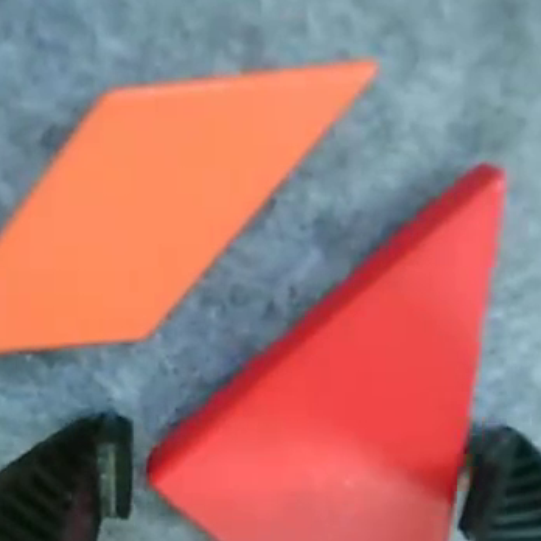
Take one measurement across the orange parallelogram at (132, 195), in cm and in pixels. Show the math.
Real span: about 2.5 cm
Edges: (69, 141), (211, 264)
Span in the image = sqrt((211 - 69)^2 + (264 - 141)^2) = 188 px
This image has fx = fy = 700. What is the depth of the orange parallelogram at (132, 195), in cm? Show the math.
Distance from the camera = focal length * real span / span in the image = 700 * 2.5 / 188 = 9.3 cm
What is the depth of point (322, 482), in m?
0.11
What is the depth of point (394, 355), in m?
0.10
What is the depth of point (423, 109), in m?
0.10
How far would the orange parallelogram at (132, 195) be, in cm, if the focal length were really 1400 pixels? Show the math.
Distance from the camera = focal length * real span / span in the image = 1400 * 2.5 / 188 = 18.6 cm
